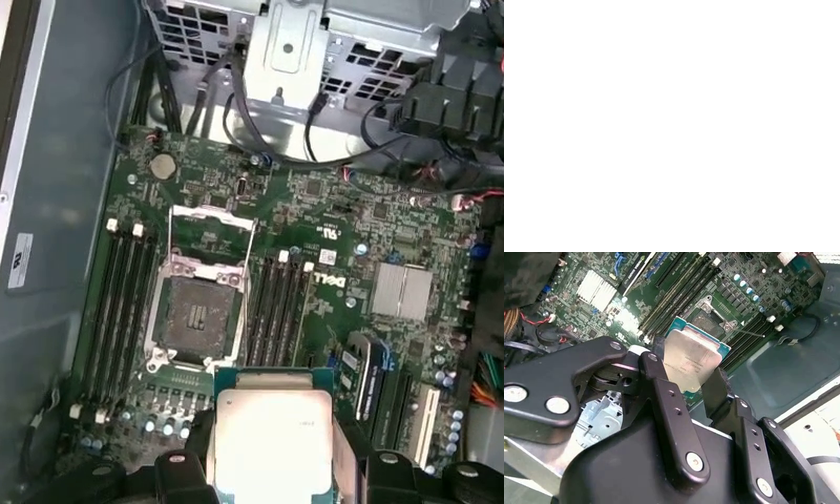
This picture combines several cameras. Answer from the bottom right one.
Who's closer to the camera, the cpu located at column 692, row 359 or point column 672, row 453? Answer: point column 672, row 453
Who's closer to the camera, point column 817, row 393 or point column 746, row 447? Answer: point column 746, row 447
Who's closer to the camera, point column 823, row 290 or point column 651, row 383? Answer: point column 651, row 383
